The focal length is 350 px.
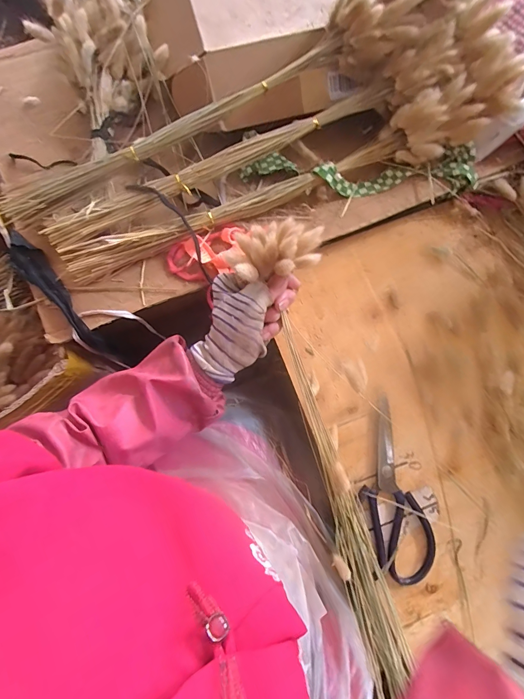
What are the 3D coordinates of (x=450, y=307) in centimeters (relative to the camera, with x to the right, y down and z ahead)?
(24.6, -5.5, 45.3)

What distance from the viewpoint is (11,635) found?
161 millimetres

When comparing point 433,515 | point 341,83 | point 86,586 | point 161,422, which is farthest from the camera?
point 341,83

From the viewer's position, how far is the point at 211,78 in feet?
1.38

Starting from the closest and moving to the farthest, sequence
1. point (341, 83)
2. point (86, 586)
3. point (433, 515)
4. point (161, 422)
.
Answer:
point (86, 586) → point (161, 422) → point (433, 515) → point (341, 83)

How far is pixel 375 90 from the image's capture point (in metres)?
0.42

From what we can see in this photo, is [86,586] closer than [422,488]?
Yes

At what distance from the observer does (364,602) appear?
0.36 metres

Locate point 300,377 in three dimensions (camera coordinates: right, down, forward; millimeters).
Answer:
(42, 30, 375)

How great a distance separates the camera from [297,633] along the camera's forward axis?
0.18 metres

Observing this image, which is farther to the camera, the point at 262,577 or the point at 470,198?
the point at 470,198

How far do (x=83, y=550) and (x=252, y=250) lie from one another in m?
0.25

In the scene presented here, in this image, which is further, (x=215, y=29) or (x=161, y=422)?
(x=215, y=29)

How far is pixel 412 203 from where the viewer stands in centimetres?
45.3

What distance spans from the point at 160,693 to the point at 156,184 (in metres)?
0.45

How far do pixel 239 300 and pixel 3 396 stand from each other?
379mm

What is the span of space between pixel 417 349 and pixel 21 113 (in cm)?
62.0

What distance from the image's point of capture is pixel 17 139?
0.50 metres

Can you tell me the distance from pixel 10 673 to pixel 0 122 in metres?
0.63

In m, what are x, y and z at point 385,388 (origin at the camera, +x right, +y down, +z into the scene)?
(0.156, 0.049, 0.438)

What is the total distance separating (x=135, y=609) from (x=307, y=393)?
242mm

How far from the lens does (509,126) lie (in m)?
0.43

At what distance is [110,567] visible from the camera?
0.667ft
